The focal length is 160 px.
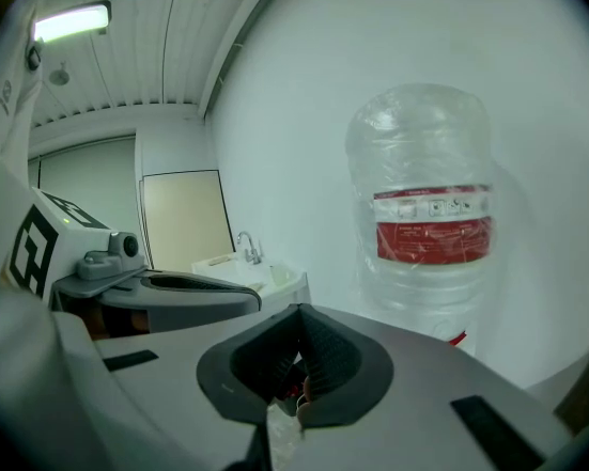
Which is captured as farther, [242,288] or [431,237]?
[431,237]

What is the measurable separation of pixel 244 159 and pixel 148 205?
3.902ft

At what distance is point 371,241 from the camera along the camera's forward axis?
0.241 m

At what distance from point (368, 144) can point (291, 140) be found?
0.559 m

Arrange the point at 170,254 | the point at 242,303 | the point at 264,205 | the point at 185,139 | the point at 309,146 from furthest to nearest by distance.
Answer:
1. the point at 185,139
2. the point at 170,254
3. the point at 264,205
4. the point at 309,146
5. the point at 242,303

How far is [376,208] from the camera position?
0.712ft

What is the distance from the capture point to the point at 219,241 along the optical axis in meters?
1.729

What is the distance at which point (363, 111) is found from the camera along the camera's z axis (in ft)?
0.681

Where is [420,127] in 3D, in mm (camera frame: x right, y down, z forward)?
(163, -137, 149)

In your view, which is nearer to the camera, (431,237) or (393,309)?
(431,237)

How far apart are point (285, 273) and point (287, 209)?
336 millimetres

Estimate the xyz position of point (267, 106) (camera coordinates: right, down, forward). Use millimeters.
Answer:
(-156, -734, 754)

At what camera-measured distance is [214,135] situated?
1695 millimetres

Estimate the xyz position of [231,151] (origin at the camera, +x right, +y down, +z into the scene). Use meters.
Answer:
(-0.578, -0.760, 1.301)

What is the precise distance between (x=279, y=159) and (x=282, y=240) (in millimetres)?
440

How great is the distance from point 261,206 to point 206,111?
202.9 cm

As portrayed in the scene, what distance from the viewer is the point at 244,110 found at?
987 mm

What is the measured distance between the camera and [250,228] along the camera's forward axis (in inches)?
49.65

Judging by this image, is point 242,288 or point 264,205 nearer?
point 242,288

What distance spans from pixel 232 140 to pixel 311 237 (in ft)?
3.883

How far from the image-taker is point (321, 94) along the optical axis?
0.478 m

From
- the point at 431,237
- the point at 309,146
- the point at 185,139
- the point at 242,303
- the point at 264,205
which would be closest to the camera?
the point at 242,303

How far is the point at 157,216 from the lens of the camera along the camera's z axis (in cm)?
137.6
